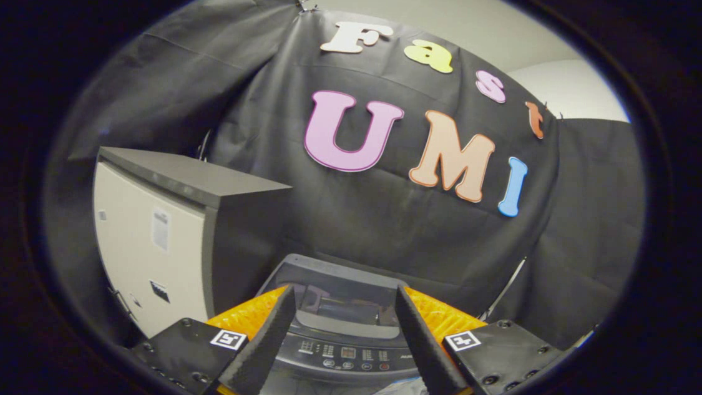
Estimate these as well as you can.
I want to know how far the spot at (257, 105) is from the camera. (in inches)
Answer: 22.0 inches.
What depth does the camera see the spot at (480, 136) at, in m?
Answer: Somewhere near 0.600 meters.
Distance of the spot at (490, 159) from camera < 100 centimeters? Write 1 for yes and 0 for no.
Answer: 1
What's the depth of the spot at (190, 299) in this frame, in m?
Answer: Maybe 0.211 meters.
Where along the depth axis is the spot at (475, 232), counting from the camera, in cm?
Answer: 63.6 centimeters, roughly.
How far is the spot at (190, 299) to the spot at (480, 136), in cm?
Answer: About 93.3 centimeters, straight-line.
